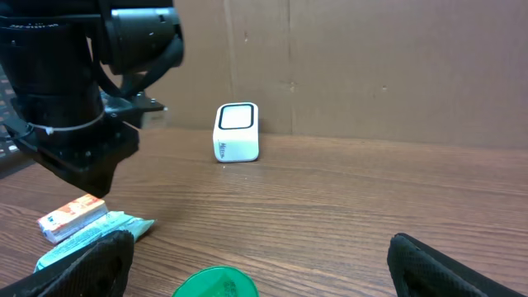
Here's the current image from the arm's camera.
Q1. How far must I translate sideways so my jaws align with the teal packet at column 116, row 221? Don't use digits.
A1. left: twenty centimetres

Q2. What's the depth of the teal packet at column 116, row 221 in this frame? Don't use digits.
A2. thirty-six centimetres

